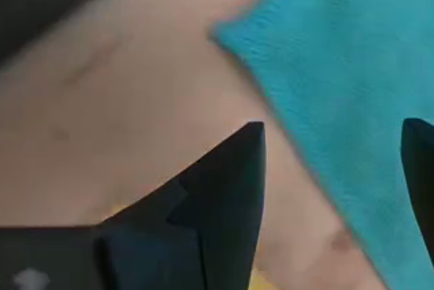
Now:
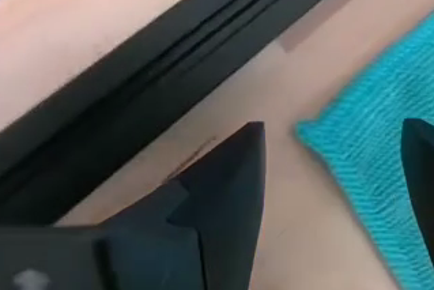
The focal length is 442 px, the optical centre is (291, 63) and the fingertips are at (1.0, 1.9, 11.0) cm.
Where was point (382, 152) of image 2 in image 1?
[305, 54]
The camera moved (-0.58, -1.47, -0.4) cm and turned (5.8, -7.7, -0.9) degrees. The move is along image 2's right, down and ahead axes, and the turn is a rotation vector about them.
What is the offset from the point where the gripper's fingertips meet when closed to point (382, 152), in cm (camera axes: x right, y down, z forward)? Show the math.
Same point in image 1: (305, 54)
Lens distortion: small
Corrected for the turn = (305, 54) rotated by (-5.8, 7.7, 0.9) degrees = (365, 100)
Disparity in y = 100 - 152 = -52 px
Pixels from centre = 100 - 63 = 37 px
Depth = (focal length * move down - pixels from centre * move ahead) / disparity = (442 * (-1.47) - 37 * (-0.4)) / (-52) = (-649.74 - (-14.8)) / (-52) = -634.94 / (-52) = 12.2 cm
Right of the camera = (x - centre x) * depth / focal length = (382 - 291) * 12.2 / 442 = 2.5 cm
Down from the camera = (y - centre y) * depth / focal length = (152 - 63) * 12.2 / 442 = 2.5 cm
Offset = (right, down, depth) - fingertips = (2.5, 2.5, 12.2) - (1.0, 1.9, 11.0) = (1.5, 0.6, 1.2) cm
Is that point where the fingertips would close? maybe
